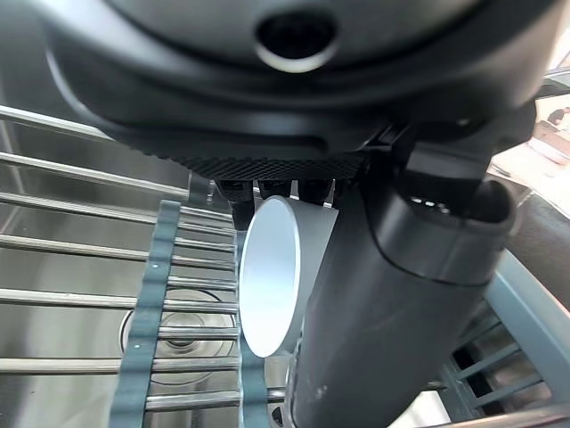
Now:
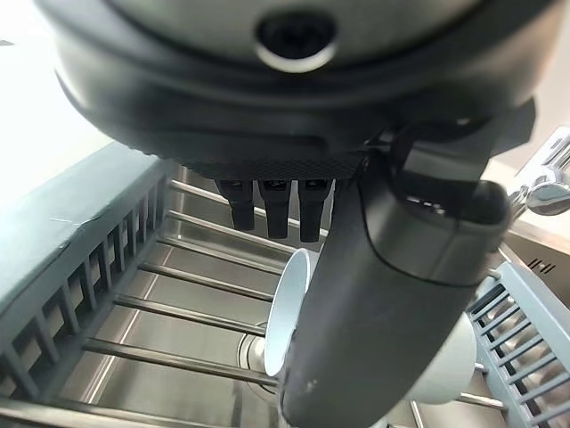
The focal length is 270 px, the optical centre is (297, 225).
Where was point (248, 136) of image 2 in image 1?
on the gripper
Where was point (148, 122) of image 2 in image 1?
on the gripper
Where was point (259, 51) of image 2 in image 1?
on the gripper
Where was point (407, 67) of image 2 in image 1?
on the gripper
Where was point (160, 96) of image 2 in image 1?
on the gripper
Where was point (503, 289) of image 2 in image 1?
hidden
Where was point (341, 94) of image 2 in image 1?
on the gripper
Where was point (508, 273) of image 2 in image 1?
hidden
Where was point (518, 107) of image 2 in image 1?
on the gripper
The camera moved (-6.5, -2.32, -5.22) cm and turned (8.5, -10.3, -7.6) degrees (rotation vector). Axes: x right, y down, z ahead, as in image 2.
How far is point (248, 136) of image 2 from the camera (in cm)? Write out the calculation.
Same point in image 1: it moves with the camera, so can't triangulate
Estimated depth ≈ 5.5 cm
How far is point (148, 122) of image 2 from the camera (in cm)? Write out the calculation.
Same point in image 1: it moves with the camera, so can't triangulate
Estimated depth ≈ 5.2 cm
